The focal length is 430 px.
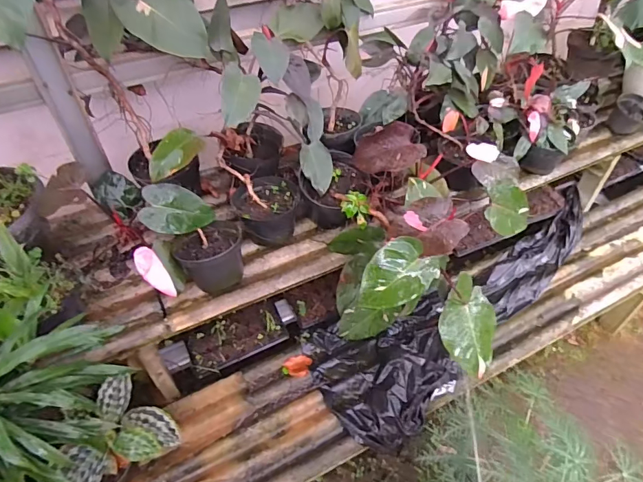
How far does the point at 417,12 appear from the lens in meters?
1.385

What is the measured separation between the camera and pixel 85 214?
1.273m

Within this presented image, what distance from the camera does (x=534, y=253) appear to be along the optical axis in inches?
60.10

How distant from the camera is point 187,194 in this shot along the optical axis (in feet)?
3.344

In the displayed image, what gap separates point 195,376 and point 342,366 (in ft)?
1.363

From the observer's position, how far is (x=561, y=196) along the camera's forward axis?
1.673 meters

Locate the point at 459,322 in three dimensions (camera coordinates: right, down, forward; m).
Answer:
(0.305, 0.178, 0.940)

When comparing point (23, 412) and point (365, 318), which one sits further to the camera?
point (365, 318)

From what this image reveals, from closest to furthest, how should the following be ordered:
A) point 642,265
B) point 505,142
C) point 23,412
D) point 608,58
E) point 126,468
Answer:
point 23,412 → point 126,468 → point 505,142 → point 642,265 → point 608,58

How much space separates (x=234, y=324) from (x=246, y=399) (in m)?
0.212

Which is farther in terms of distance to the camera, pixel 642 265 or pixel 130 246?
pixel 642 265

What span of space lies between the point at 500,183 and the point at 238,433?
0.925 metres

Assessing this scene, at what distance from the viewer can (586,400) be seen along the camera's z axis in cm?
164.5

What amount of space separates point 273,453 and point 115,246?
67.9 centimetres

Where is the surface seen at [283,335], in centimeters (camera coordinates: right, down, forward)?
(-11.0, 28.0, 130.1)

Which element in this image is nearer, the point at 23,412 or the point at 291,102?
the point at 23,412

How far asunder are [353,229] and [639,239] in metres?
1.249

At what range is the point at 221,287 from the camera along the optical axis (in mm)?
1060

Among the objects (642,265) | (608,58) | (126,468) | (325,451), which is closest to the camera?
(126,468)

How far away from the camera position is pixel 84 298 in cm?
108.8

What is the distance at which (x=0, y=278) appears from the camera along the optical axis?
3.074 ft

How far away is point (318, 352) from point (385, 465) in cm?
49.5

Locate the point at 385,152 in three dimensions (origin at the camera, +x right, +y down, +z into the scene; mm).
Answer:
(152, -209, 1009)
